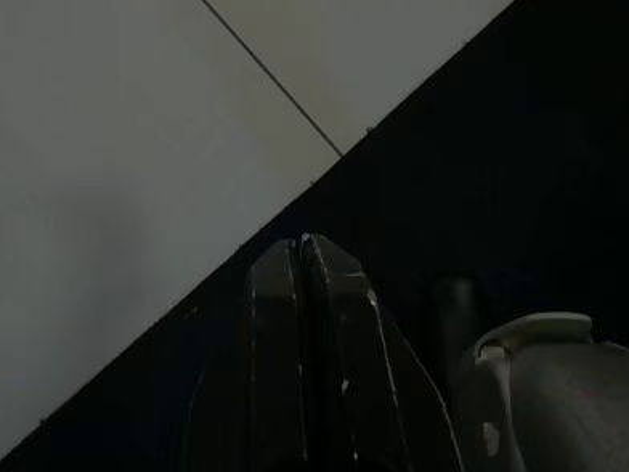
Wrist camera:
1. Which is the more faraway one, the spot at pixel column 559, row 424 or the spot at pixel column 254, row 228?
the spot at pixel column 254, row 228
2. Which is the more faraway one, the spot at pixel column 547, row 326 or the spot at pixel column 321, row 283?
the spot at pixel column 547, row 326
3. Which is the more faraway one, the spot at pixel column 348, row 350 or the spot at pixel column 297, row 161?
the spot at pixel column 297, row 161
